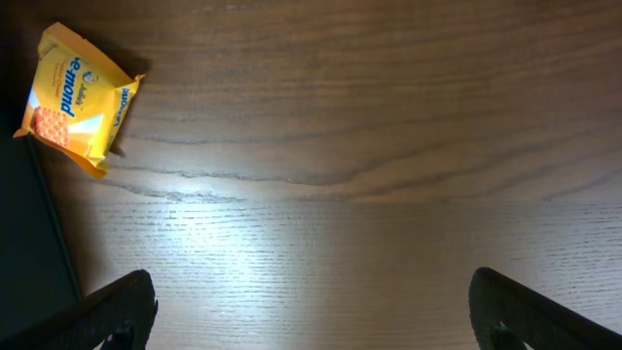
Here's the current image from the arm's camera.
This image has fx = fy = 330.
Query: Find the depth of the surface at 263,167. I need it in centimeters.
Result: 23.9
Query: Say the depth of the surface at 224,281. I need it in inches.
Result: 10.9
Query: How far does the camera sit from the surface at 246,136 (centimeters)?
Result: 23.0
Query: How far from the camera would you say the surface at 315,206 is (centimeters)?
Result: 25.0
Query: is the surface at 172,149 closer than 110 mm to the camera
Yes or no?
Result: no
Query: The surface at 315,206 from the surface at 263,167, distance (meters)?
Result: 0.049
